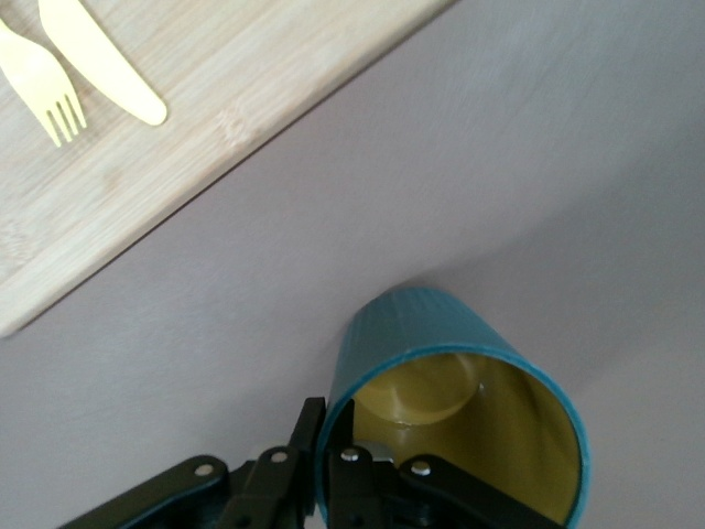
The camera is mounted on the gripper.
- Give the depth of the cup located at column 425, row 332 relative to the camera. (in millimetres)
- I'd say 142 millimetres.
- Is it more than 100 millimetres from the camera to the surface at column 78, row 101? Return a boolean.
- true
- What distance is the surface at column 375, row 252 from the camera at, in millimetres?
- It's about 214 millimetres away.
- Please compute the straight-line distance between the cup located at column 425, row 332 and the surface at column 614, row 357. (in millimetres)
- Around 130 millimetres.
- Depth of the surface at column 392, row 77 from the viewer, in millimetres?
- The depth is 202 millimetres.
- I want to know how far the surface at column 175, row 374 is from the camera. (in millimetres)
- Roughly 237 millimetres from the viewpoint.
- Does the camera see the surface at column 533, row 475 from a shorter distance than the surface at column 402, row 440? Return a boolean.
- true
